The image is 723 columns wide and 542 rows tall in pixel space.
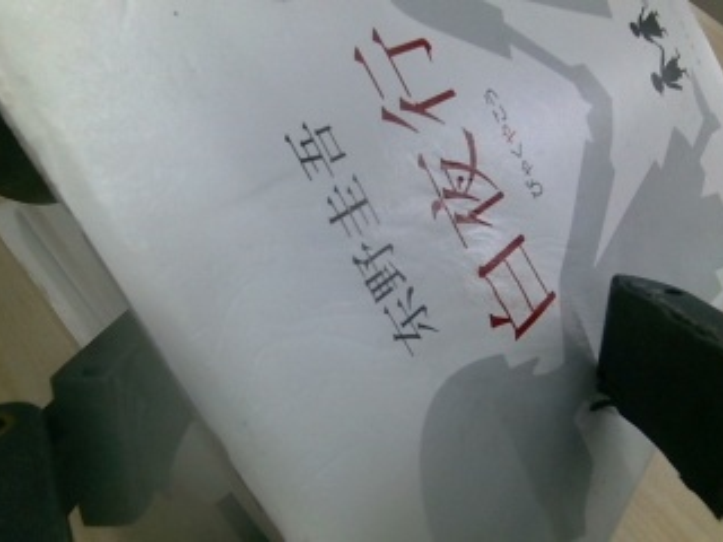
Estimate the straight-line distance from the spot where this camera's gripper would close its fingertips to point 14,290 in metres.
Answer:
0.095

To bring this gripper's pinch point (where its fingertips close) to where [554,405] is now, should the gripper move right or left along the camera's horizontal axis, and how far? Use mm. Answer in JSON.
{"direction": "right", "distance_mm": 24}

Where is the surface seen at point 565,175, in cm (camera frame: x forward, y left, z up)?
(9.3, -3.9, 1.8)

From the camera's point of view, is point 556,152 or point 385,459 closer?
point 385,459

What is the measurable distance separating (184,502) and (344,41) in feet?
0.322

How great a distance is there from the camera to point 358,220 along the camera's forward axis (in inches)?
2.71

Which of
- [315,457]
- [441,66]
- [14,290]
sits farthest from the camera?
[14,290]

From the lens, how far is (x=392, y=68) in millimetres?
76

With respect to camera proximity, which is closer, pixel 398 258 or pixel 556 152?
pixel 398 258

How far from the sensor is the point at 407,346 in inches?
2.74

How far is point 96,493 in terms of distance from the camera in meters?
0.063

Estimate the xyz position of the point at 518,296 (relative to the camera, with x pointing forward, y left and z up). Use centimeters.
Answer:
(8.2, -2.6, -0.4)

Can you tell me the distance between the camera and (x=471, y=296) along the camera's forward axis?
0.252 feet

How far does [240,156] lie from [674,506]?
15.2 cm

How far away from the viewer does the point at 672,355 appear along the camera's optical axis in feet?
0.241

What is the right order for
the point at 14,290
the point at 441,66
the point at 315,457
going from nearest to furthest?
the point at 315,457 < the point at 441,66 < the point at 14,290

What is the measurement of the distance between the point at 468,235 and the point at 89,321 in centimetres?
9.7

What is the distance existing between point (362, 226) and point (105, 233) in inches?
1.29

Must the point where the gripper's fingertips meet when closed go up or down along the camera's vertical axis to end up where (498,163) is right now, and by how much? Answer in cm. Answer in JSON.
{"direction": "up", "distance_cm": 2.5}

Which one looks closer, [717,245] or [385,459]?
[385,459]

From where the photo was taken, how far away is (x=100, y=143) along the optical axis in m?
0.061

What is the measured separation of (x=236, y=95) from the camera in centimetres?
7.1

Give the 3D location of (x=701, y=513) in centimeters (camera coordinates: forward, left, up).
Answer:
(14.1, -9.8, -7.0)

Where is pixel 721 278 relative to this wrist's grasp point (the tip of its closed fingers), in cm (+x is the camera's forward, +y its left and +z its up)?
(1.3, -8.4, 0.4)

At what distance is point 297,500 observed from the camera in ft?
0.194

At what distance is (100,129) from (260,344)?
0.034m
